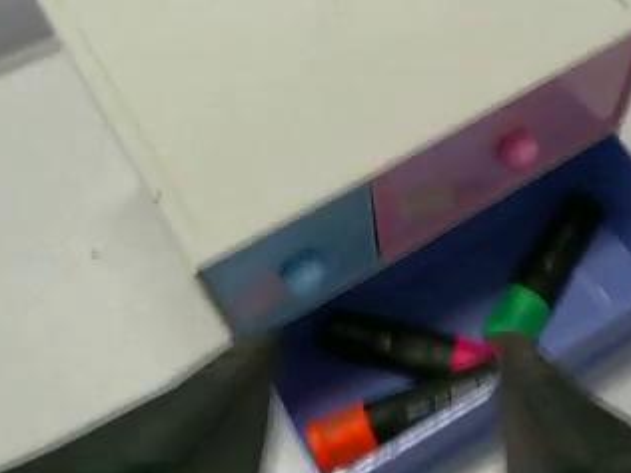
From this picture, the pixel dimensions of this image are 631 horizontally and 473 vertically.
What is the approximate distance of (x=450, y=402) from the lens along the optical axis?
39.1 centimetres

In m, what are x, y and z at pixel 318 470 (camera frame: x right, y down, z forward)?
(0.002, 0.117, 0.393)

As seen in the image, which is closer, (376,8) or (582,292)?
(376,8)

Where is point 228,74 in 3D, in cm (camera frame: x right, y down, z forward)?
(-3.6, -6.8, 34.2)

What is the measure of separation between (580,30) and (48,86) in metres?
0.381

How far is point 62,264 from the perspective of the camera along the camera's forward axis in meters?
0.495

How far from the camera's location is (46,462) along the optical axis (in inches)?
3.45

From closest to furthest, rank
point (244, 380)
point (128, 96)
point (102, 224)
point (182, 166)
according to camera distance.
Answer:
1. point (244, 380)
2. point (182, 166)
3. point (128, 96)
4. point (102, 224)

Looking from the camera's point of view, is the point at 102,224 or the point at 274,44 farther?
the point at 102,224

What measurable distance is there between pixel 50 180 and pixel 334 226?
26.9 cm

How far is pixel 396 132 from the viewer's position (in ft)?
1.039

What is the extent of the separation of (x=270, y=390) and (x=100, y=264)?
0.373 meters

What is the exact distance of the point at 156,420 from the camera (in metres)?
0.099

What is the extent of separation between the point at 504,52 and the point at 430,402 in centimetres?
17.6

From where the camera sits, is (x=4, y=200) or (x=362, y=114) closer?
(x=362, y=114)

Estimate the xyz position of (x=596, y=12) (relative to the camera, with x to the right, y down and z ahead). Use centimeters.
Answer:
(12.3, -9.8, 33.4)

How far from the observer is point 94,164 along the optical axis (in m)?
0.530

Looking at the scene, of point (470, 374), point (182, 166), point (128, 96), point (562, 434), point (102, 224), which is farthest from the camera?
point (102, 224)

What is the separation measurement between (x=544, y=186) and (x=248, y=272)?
23.0cm

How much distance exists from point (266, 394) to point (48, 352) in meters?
0.364

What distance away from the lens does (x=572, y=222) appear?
442mm

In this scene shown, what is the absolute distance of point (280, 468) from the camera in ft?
1.363

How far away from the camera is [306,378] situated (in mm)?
435
